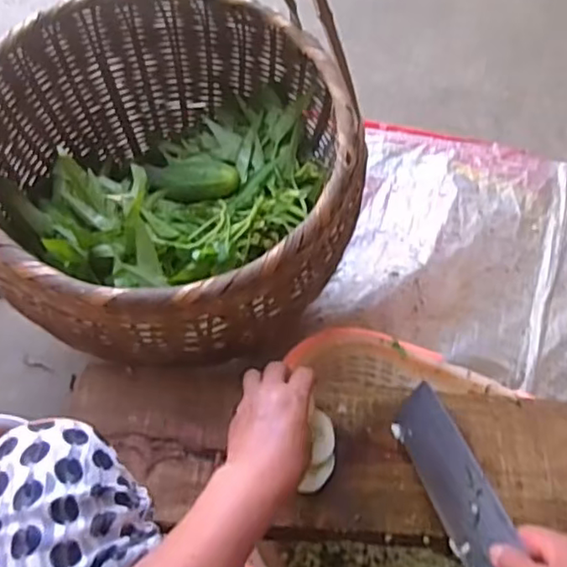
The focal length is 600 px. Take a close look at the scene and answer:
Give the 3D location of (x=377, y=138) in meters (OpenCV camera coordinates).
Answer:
(0.179, -0.283, 1.149)

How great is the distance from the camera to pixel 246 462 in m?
0.510

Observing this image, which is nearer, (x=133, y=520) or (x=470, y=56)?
(x=133, y=520)

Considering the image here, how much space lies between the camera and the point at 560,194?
1.087 m

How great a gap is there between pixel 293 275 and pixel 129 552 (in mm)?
288

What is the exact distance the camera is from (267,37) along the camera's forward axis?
0.863 m

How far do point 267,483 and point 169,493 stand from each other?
0.615 feet

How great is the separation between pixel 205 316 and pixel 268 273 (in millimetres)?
76

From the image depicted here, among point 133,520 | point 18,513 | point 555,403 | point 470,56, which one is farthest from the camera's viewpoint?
point 470,56

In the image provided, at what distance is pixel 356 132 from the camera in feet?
2.188

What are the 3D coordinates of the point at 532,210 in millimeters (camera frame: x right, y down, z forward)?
(427, -133, 1070)

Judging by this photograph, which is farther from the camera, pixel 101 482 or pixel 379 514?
pixel 379 514

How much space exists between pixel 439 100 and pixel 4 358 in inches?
36.80

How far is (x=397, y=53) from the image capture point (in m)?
1.280

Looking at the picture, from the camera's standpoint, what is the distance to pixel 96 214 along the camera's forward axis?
32.19 inches

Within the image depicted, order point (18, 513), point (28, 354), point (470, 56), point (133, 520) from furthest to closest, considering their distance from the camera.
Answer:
point (470, 56) > point (28, 354) > point (133, 520) > point (18, 513)

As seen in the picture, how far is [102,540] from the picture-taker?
440mm

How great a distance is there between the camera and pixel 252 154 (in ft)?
2.960

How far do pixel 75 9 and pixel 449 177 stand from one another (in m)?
0.689

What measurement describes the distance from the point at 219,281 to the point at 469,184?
660 millimetres

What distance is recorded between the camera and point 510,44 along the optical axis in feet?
4.205

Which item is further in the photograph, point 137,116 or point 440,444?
point 137,116

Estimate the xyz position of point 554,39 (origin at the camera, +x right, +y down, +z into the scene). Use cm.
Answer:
(59.1, -53.5, 129.2)
